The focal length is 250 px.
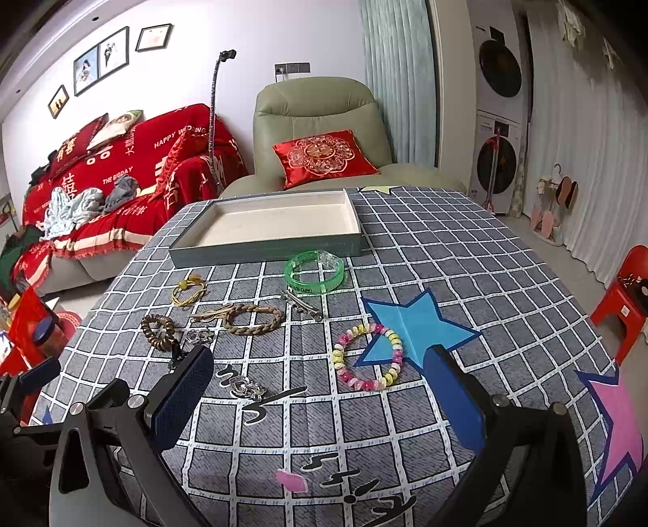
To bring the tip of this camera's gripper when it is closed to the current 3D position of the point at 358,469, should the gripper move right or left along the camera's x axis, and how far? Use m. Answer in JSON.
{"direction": "right", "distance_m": 0.027}

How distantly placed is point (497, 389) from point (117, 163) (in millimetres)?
2124

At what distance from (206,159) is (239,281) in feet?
3.184

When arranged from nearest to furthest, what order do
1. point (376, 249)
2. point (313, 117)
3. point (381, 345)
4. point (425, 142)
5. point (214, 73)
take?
point (381, 345), point (376, 249), point (214, 73), point (425, 142), point (313, 117)

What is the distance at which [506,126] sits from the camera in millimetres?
1236

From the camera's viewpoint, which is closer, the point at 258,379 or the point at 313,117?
the point at 258,379

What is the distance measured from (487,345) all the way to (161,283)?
0.427 m

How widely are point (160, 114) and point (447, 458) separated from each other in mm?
2240

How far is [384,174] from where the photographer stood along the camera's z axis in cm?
96.8

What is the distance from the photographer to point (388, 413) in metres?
0.166

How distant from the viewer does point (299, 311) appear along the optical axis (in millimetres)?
264

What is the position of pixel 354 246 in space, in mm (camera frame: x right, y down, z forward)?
(50, -41, 332)

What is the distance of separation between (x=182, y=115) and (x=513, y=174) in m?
2.587

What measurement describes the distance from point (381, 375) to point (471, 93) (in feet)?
5.028

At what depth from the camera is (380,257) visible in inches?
13.24

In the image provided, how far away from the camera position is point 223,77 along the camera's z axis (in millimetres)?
1294

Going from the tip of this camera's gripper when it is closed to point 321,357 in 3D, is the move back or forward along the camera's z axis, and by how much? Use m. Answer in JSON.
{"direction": "forward", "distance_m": 0.087}

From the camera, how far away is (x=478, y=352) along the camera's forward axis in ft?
0.650

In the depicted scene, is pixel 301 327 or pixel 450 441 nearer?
pixel 450 441

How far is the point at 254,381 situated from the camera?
0.198 metres

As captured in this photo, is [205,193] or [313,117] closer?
[205,193]

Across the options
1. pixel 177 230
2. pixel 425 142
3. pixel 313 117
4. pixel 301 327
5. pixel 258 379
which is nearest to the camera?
pixel 258 379

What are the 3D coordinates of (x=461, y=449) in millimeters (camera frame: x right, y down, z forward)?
(107, 128, 128)

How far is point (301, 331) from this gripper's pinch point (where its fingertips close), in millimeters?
115

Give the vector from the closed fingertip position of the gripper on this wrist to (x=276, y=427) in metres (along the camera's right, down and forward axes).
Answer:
(-0.032, 0.078, 0.035)

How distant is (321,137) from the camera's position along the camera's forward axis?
3.608ft

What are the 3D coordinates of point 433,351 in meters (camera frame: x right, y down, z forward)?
(0.050, 0.032, 0.096)
